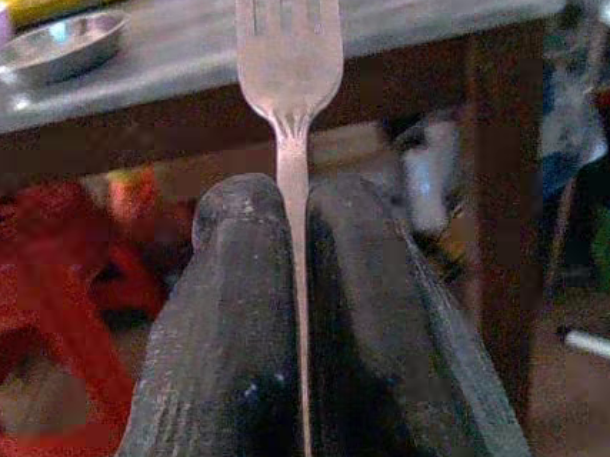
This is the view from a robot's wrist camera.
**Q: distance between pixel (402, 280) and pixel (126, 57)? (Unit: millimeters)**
559

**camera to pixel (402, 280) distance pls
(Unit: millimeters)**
69

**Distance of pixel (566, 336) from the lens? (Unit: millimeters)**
1077

